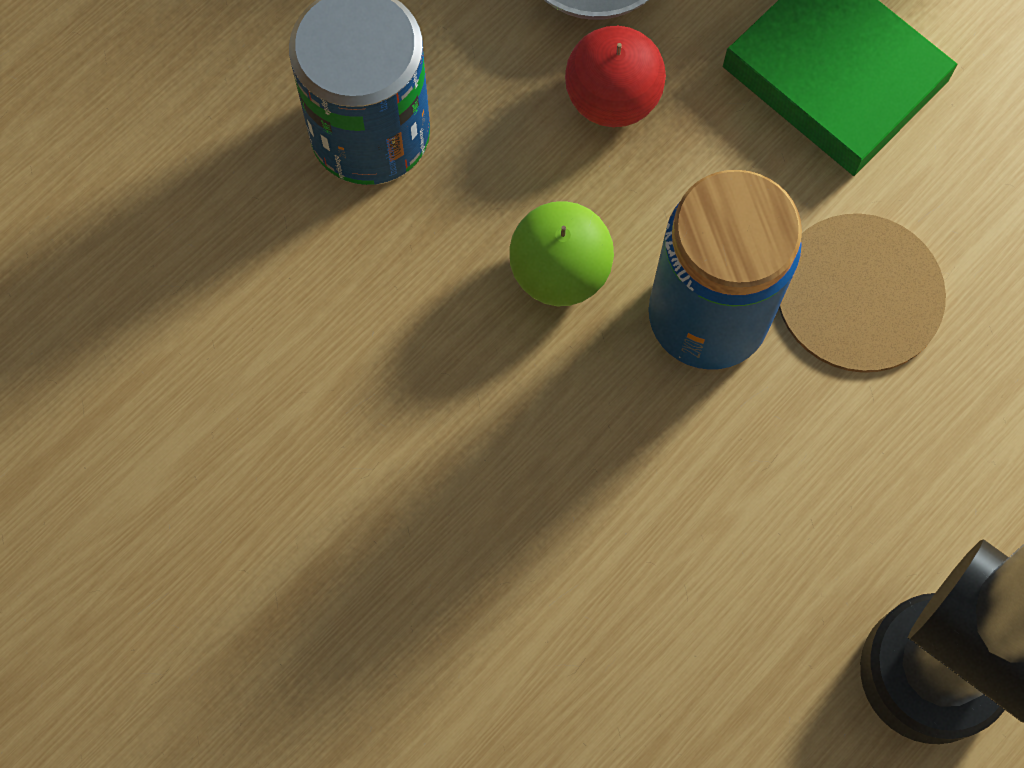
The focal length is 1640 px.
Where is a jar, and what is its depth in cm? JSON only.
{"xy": [724, 268], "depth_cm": 84.5}
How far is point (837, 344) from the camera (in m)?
0.967
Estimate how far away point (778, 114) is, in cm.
101.8
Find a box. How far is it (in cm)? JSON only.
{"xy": [840, 72], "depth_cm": 100.1}
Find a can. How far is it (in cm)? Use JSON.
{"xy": [362, 87], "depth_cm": 90.0}
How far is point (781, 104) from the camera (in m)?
1.006
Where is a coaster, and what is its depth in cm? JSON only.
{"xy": [864, 293], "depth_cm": 97.7}
